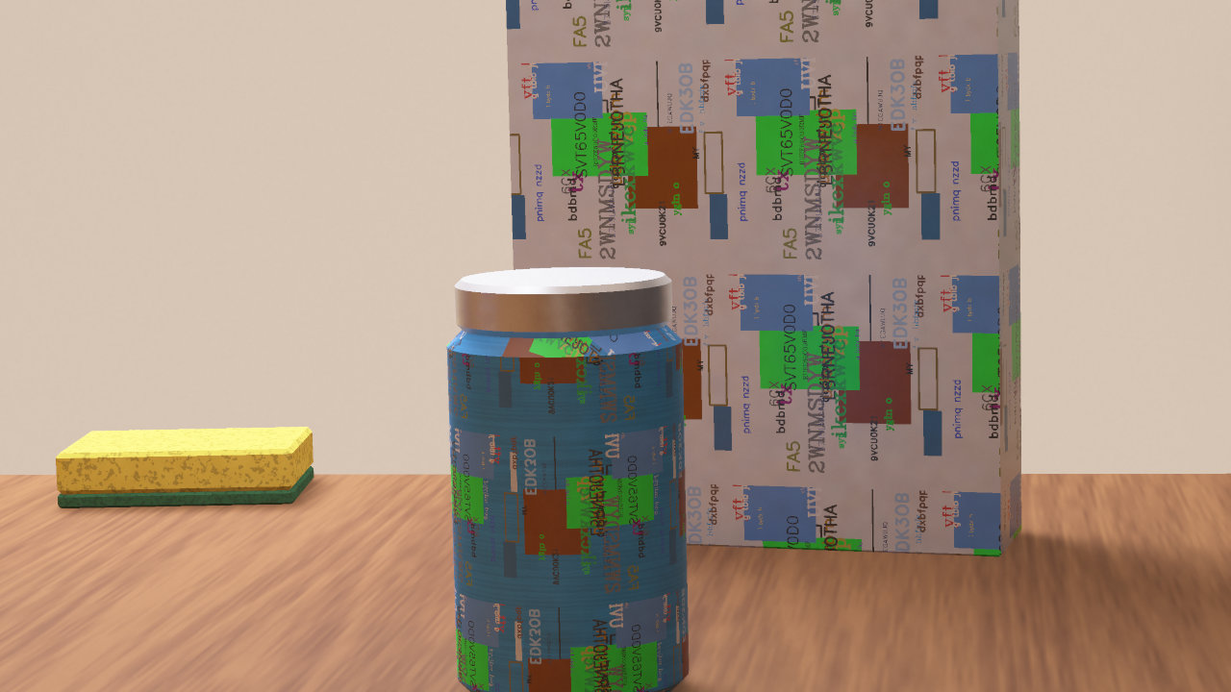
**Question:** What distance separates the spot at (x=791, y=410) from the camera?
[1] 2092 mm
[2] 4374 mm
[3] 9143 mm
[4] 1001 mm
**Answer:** [4]

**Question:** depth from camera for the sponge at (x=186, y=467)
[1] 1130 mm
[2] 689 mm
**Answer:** [1]

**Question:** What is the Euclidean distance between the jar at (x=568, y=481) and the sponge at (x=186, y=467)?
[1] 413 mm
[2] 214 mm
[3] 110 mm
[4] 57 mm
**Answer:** [1]

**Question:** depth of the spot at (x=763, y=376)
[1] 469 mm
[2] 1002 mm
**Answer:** [2]

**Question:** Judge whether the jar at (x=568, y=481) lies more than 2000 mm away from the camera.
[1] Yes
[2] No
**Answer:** [2]

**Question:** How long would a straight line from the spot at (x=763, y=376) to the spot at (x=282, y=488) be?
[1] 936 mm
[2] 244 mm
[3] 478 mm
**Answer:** [2]

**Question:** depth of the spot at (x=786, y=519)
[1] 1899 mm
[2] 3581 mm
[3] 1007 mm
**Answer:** [3]

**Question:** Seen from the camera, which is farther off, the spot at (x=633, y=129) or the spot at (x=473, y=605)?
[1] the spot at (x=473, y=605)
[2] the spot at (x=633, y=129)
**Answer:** [2]

